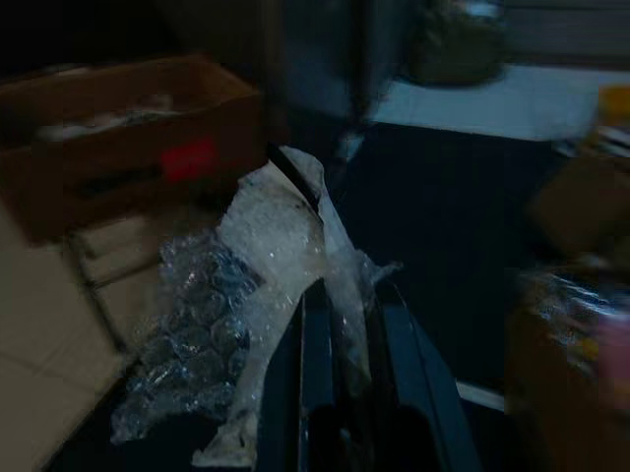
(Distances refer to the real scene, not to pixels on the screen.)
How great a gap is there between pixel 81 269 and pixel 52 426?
32.6 cm

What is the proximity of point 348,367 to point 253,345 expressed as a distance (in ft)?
0.149

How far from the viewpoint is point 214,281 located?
0.143 meters

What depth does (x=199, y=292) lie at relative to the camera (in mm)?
142

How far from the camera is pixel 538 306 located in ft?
2.054

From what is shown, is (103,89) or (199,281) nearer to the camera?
(199,281)

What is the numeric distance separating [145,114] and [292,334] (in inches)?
32.12

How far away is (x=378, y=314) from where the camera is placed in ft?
0.272

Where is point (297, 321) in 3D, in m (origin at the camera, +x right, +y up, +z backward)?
(-0.004, -0.018, -0.080)

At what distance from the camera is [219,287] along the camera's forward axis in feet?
0.466

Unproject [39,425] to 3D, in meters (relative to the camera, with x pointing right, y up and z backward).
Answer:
(-0.580, -0.403, -0.839)

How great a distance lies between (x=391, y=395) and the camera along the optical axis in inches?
2.80

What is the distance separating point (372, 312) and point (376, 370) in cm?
1.2

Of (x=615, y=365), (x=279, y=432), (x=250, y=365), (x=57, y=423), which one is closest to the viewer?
(x=279, y=432)

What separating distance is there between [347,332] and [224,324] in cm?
6.2

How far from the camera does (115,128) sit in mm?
652

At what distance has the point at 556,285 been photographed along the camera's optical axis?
617 mm

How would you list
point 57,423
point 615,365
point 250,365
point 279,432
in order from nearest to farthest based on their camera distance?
point 279,432 → point 250,365 → point 615,365 → point 57,423

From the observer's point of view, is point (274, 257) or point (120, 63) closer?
point (274, 257)

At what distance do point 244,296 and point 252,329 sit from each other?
0.012 meters

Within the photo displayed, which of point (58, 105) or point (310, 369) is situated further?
point (58, 105)

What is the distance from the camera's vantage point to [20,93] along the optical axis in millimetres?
811

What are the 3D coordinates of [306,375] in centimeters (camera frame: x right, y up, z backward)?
(-0.2, -2.5, -7.1)
